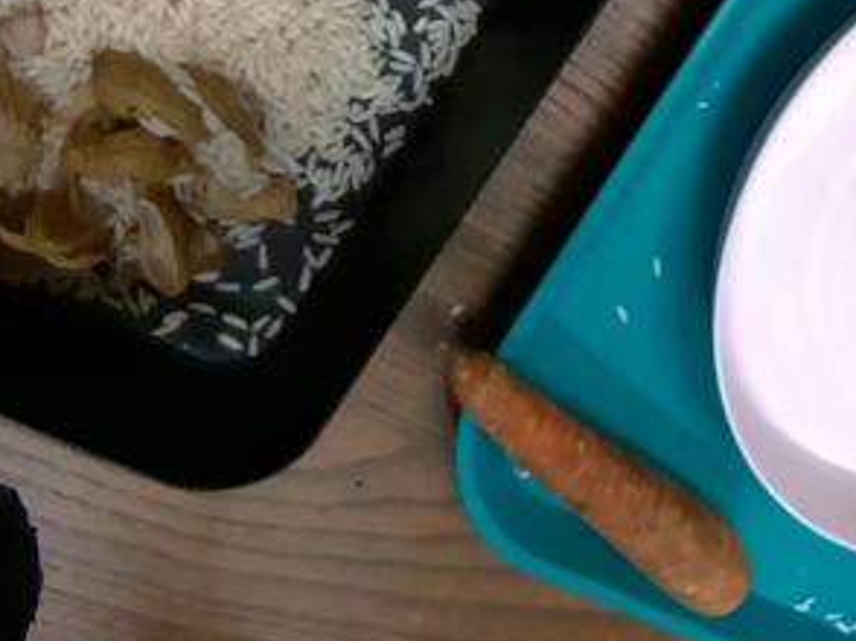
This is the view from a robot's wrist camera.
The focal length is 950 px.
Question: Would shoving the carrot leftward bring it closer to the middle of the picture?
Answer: Yes.

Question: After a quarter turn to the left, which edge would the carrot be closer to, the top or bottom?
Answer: Top.

